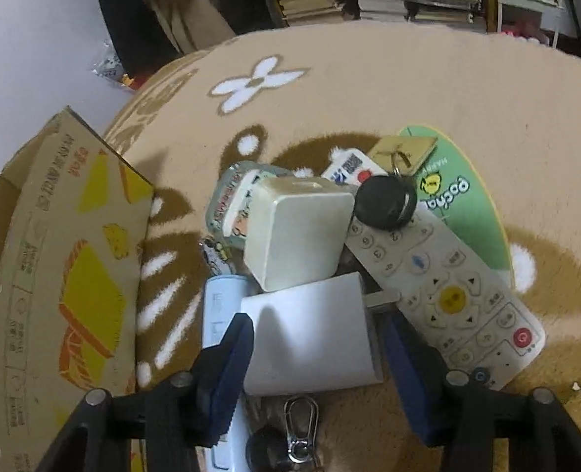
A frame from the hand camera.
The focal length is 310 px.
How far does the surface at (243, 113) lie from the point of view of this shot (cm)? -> 25.5 cm.
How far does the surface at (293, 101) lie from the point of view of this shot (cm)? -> 24.0 cm.
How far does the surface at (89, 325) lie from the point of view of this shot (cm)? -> 15.2 cm.
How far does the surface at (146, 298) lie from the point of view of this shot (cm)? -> 20.4 cm.
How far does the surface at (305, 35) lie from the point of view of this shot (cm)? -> 31.4 cm.
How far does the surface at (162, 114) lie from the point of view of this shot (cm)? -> 32.8 cm.
